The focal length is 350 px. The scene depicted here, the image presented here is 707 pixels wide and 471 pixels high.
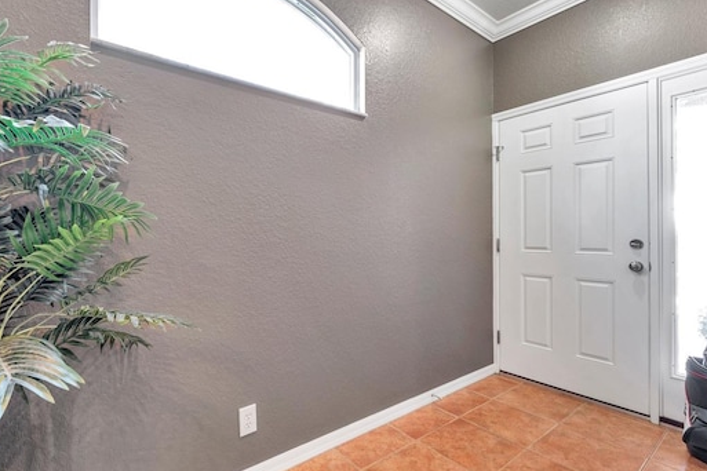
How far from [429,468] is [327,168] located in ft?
5.18

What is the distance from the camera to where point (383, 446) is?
6.23 feet

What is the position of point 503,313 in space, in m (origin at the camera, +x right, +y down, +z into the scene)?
(1.19, 0.62, 2.90)

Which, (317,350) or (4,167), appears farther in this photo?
(317,350)

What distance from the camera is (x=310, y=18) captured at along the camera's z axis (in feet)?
6.30

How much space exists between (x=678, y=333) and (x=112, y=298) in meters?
2.96

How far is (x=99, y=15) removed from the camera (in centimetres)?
129

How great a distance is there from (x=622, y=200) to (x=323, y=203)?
1.91m

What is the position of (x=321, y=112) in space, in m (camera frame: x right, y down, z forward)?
(-0.18, -0.66, 1.87)

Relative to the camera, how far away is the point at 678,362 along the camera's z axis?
2180 millimetres

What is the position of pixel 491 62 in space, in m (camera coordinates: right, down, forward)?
(1.11, -1.41, 2.95)

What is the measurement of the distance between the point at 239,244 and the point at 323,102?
2.86 ft

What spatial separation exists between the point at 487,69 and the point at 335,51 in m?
1.49

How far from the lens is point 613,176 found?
7.79ft

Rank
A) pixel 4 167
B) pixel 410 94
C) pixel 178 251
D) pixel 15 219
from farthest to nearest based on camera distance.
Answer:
pixel 410 94 > pixel 178 251 > pixel 4 167 > pixel 15 219

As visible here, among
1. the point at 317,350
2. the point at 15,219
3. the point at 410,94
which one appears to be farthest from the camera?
the point at 410,94

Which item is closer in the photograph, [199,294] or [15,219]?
[15,219]

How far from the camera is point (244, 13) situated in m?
1.69

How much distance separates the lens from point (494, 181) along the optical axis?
293 centimetres

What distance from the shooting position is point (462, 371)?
2.67 meters

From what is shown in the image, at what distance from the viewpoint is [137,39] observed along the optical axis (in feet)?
4.54

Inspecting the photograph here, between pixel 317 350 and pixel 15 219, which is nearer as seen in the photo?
pixel 15 219

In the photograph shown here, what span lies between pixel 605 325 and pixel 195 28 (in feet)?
9.64
